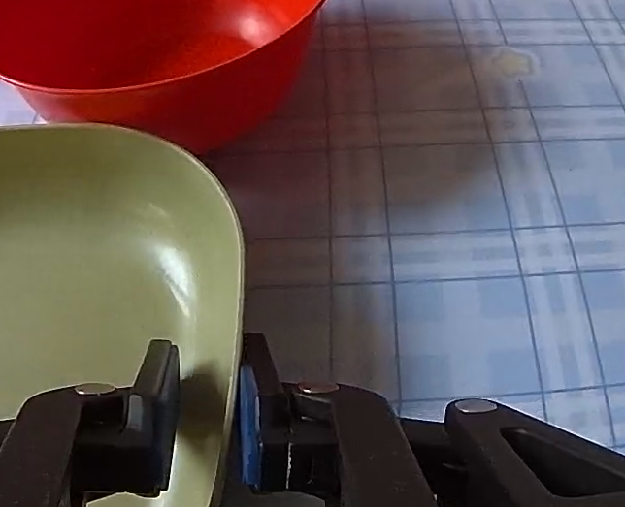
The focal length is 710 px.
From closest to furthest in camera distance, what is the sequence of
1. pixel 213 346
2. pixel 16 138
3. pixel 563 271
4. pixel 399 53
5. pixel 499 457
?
pixel 499 457 → pixel 213 346 → pixel 16 138 → pixel 563 271 → pixel 399 53

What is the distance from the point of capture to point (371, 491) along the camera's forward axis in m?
0.074

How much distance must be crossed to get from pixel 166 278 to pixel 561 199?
12.5 cm

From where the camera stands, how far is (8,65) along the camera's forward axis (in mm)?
214

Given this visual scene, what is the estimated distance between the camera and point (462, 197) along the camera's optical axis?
223 mm

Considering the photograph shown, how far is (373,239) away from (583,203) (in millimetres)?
69

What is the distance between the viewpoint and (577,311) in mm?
196

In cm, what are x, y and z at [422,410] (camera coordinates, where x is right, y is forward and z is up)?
(2.8, 18.1, -4.0)

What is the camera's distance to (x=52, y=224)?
186 millimetres

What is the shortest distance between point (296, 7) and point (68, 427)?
0.191m

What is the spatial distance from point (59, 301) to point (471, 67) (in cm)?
17.0

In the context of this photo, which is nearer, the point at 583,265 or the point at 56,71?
the point at 583,265

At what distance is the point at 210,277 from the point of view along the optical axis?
6.51 inches

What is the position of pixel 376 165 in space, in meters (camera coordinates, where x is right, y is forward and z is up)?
(0.021, 0.234, 0.028)

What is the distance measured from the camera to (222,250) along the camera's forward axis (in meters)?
0.162

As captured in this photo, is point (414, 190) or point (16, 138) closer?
point (16, 138)

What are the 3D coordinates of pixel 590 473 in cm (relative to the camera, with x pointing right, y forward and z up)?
(3.3, 7.8, -2.6)

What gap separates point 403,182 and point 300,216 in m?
0.035

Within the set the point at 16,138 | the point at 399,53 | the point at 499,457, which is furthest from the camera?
the point at 399,53

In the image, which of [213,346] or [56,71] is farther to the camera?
[56,71]

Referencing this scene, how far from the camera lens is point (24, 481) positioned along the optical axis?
7.0 cm

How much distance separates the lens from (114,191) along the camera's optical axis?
18.2 centimetres
